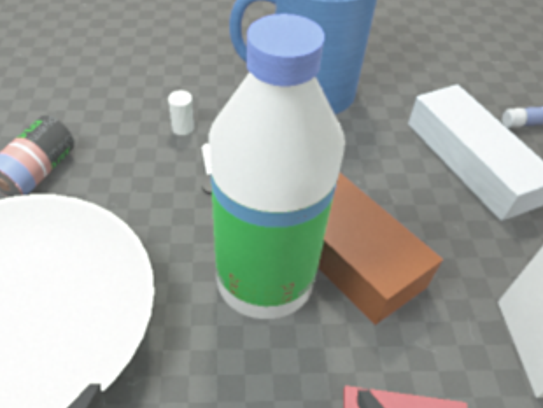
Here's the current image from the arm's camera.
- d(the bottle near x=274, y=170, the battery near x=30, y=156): 22 centimeters
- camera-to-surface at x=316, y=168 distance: 23 centimeters
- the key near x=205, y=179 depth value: 39 centimeters
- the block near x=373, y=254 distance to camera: 31 centimeters
